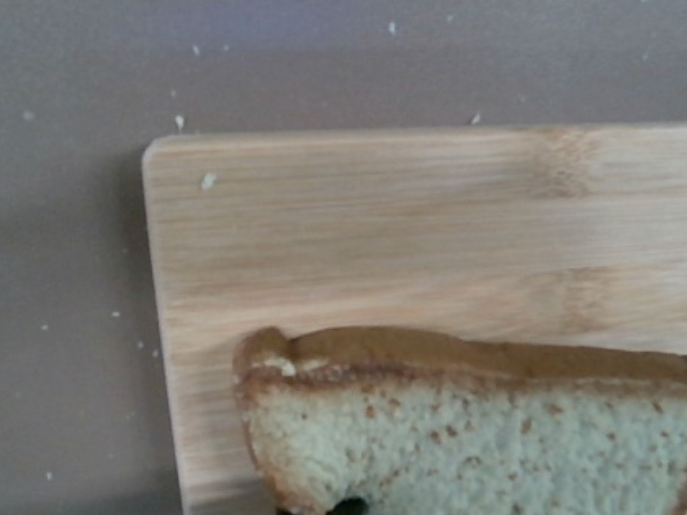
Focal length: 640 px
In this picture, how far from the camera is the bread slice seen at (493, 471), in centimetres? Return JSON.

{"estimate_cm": 14.9}

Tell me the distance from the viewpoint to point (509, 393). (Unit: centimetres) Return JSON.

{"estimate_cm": 14.4}

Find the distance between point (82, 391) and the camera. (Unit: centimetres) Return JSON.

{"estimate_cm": 15.7}

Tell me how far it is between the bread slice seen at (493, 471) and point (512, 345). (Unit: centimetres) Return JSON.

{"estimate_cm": 3.2}

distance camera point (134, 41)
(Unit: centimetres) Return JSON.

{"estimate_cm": 14.3}

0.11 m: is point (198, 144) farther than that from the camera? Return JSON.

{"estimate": true}

